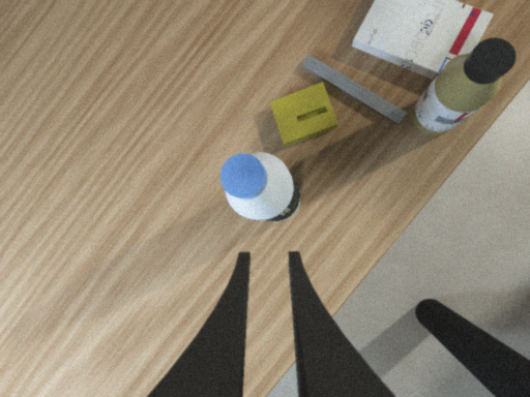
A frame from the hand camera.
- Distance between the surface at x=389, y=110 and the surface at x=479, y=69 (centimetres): 12.4 cm
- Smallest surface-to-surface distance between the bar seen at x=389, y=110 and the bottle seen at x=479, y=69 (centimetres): 0.7 cm
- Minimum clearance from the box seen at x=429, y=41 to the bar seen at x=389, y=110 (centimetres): 3.6 cm
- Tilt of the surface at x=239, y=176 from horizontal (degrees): 0°
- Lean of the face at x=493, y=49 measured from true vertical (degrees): 90°
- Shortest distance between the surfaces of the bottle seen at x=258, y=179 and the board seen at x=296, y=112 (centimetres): 3.4 cm
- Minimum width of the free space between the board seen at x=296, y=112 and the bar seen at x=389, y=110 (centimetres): 0.6 cm
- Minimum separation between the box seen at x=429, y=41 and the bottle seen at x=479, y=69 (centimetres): 1.1 cm
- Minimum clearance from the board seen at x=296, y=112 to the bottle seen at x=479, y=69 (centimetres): 8.3 cm
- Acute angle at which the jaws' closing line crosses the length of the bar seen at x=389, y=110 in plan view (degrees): 37°
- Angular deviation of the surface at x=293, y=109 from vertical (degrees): 90°
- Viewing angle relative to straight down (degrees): 11°
